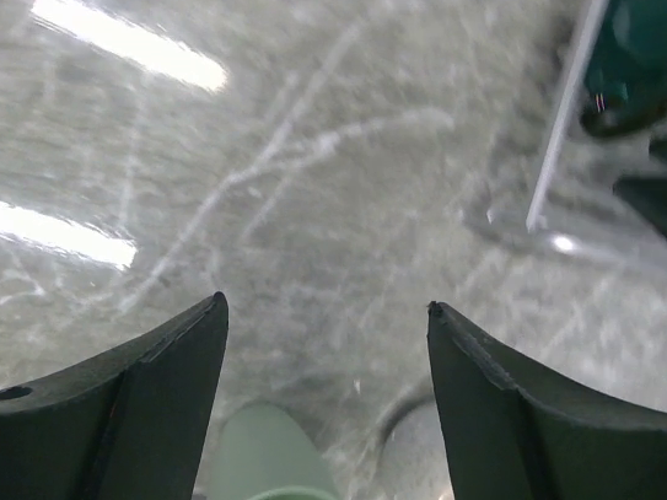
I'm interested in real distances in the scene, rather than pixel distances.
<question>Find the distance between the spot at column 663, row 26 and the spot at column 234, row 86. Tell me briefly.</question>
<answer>Looks like 9 in.</answer>
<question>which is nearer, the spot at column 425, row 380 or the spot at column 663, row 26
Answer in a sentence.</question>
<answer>That would be the spot at column 663, row 26.</answer>
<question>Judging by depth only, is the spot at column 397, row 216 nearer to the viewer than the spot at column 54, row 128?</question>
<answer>no</answer>
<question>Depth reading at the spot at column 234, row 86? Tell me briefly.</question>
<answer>11 in from the camera.</answer>
